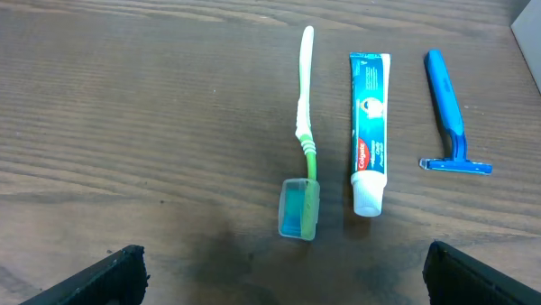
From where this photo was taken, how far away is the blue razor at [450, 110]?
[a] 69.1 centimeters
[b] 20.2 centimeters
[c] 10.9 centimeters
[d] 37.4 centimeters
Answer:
b
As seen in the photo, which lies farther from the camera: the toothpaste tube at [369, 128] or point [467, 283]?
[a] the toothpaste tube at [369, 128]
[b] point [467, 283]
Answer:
a
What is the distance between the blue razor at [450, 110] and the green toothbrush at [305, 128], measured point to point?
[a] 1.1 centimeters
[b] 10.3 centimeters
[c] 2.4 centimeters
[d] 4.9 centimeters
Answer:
b
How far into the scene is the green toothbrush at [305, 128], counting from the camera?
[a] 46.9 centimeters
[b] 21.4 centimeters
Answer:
b
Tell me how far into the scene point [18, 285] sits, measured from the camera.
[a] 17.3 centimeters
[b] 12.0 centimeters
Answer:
a
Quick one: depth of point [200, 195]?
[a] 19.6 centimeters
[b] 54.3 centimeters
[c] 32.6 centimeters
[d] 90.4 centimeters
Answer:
a
